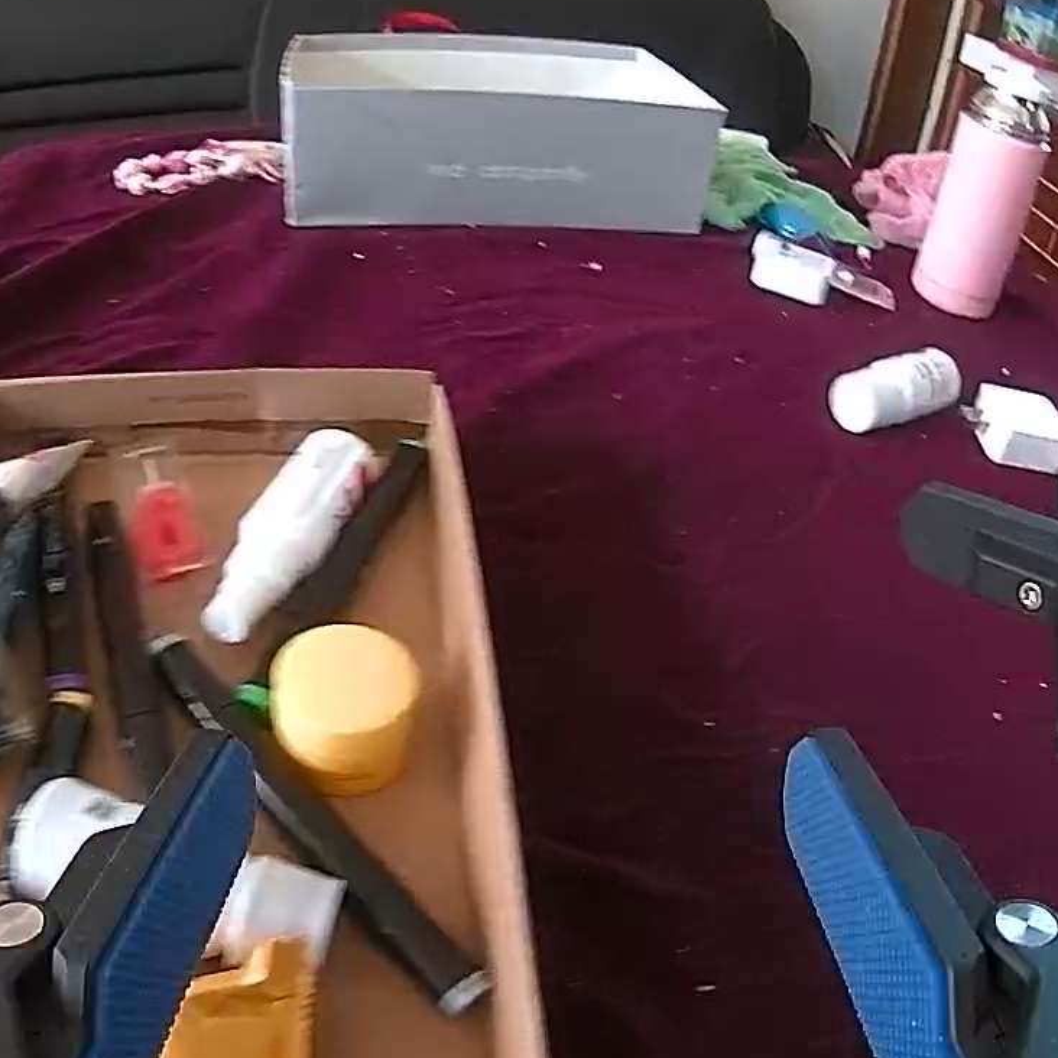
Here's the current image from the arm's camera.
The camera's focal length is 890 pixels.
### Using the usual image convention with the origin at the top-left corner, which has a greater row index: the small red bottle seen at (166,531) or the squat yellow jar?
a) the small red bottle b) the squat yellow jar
b

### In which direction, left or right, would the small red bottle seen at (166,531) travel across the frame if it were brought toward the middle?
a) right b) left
a

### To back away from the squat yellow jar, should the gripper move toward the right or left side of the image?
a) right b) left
a

